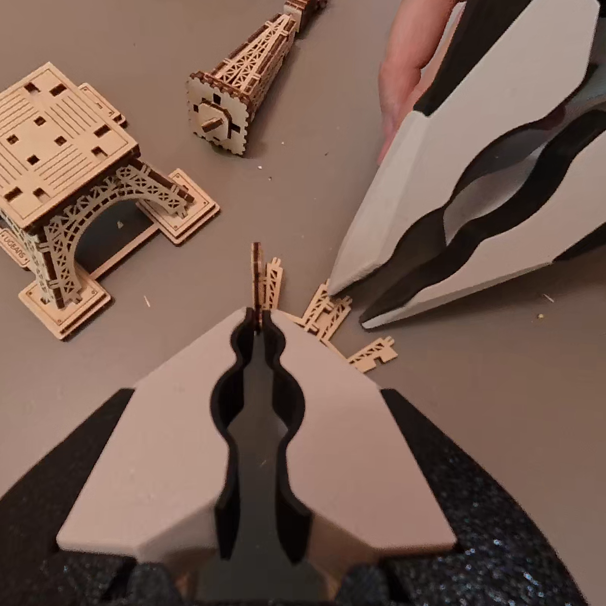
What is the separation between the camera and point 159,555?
0.188 ft

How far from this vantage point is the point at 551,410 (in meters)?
0.172

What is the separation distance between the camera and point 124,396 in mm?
88

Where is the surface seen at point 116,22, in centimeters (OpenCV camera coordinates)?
(-9.0, -13.0, 20.5)

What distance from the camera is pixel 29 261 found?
0.500ft

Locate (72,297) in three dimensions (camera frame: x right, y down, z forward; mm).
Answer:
(-87, -1, 146)

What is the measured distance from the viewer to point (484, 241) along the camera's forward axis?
0.142 m

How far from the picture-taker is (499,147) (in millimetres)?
208

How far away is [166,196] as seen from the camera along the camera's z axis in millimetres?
160

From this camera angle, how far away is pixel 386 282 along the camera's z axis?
182 millimetres

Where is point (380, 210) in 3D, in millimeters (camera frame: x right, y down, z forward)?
(24, -28, 142)

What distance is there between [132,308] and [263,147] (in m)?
0.093

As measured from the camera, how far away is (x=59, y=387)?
14.1 centimetres
